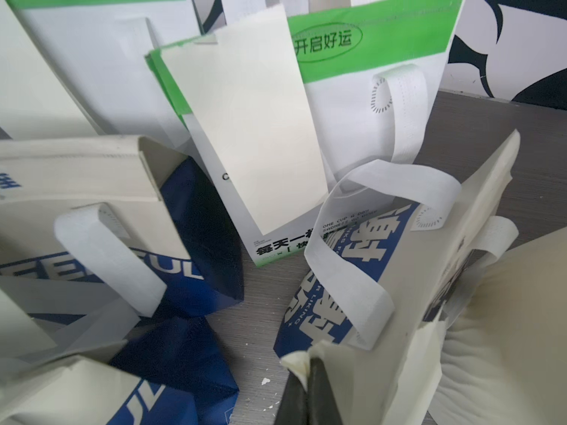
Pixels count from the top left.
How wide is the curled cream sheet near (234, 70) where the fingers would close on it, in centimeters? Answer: It measures about 6.5 cm.
